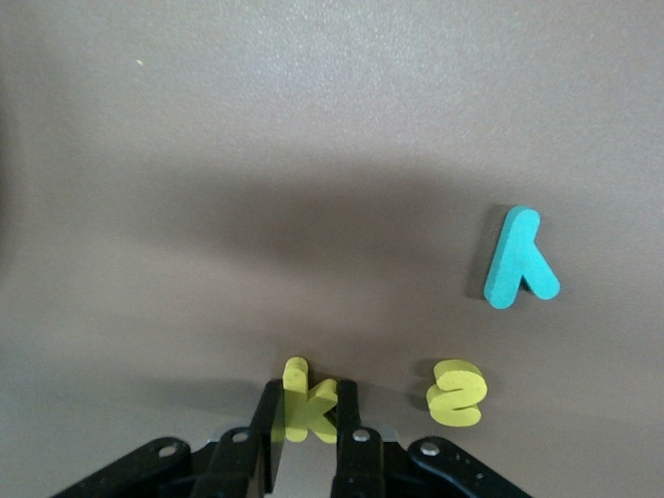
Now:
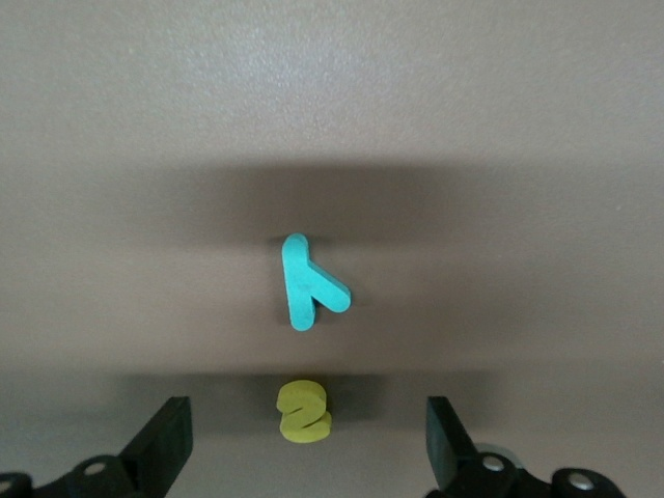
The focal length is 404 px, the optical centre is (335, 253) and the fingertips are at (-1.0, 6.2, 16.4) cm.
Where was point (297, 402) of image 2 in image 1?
[459, 382]
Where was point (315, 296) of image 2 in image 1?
[527, 276]
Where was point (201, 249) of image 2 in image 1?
[418, 195]
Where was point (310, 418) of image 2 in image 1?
[465, 402]
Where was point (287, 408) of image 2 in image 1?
[447, 385]
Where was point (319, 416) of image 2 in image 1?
[475, 402]
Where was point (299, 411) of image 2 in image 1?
[457, 391]
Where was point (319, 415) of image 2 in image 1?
[475, 400]
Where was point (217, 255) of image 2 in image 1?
[431, 206]
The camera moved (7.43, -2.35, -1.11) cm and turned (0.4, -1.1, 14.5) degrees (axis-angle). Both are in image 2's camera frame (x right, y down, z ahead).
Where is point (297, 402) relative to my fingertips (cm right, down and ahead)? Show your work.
Same point in image 1: (459, 382)
Lens distortion: small
Corrected for the turn = (459, 382) rotated by (-0.4, 1.1, -14.5) degrees = (497, 349)
Shift in x = 497 - 297 = 200 px
Pixels from centre = 497 - 335 = 162 px
Depth = (focal length × move right - pixels from centre × move ahead) / shift = (404 × 7.43 - 162 × (-1.11)) / 200 = (3001.72 - (-179.82)) / 200 = 3181.54 / 200 = 15.9 cm
Right of the camera = (x - centre x) × depth / focal length = (297 - 335) × 15.9 / 404 = -1.5 cm
Down from the camera = (y - centre y) × depth / focal length = (402 - 253) × 15.9 / 404 = 5.9 cm
From the fingertips = (right, down, depth) - fingertips = (-1.5, 5.9, 15.9) - (-1.0, 6.2, 16.4) = (-0.5, -0.3, -0.5) cm
Would the fingertips close on that exact spot? yes
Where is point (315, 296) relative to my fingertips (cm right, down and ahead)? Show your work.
Same point in image 1: (527, 276)
Lens distortion: small
Corrected for the turn = (527, 276) rotated by (-0.4, 1.1, -14.5) degrees = (537, 229)
Shift in x = 537 - 315 = 222 px
Pixels from centre = 537 - 335 = 202 px
Depth = (focal length × move right - pixels from centre × move ahead) / shift = (404 × 7.43 - 202 × (-1.11)) / 222 = (3001.72 - (-224.22)) / 222 = 3225.94 / 222 = 14.5 cm
Right of the camera = (x - centre x) × depth / focal length = (315 - 335) × 14.5 / 404 = -0.7 cm
Down from the camera = (y - centre y) × depth / focal length = (296 - 253) × 14.5 / 404 = 1.5 cm
From the fingertips = (right, down, depth) - fingertips = (-0.7, 1.5, 14.5) - (-1.0, 6.2, 16.4) = (0.3, -4.7, -1.9) cm
Would the fingertips close on that exact spot? no
